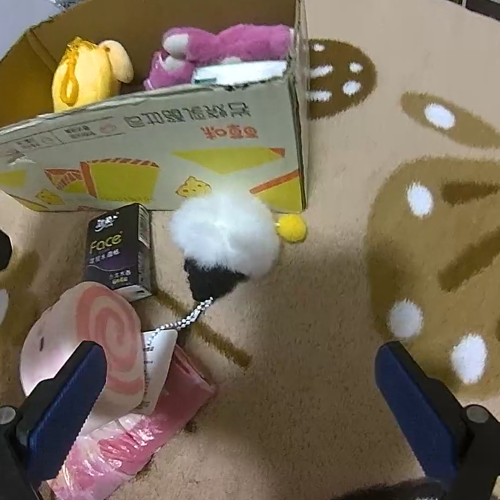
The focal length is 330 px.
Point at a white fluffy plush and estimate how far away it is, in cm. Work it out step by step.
Pixel: (219, 229)
Endpoints: (171, 218), (279, 241)
Span in pixels = √((279 - 171)² + (241 - 218)²) = 110 px
Real span ≈ 5.7 cm
Distance = focal length × real span / span in pixels = 330 × 5.7 / 110 = 17.1 cm
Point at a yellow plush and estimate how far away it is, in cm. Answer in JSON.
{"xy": [90, 70], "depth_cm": 21.0}
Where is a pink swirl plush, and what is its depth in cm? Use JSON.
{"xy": [87, 312], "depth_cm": 14.8}
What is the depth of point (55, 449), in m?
0.065
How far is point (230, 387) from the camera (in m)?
0.173
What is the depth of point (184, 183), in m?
0.184
